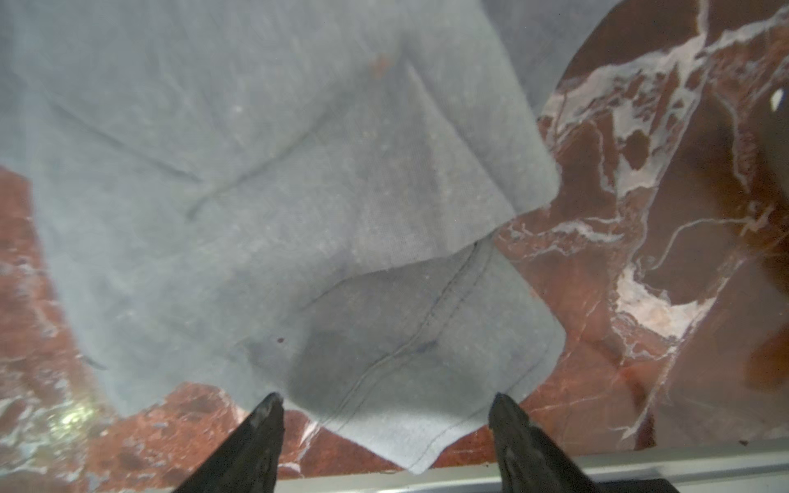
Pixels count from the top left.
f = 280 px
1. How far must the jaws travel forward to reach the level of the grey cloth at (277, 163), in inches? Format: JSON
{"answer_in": 0.9}
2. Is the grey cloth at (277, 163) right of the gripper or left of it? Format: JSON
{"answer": "left"}
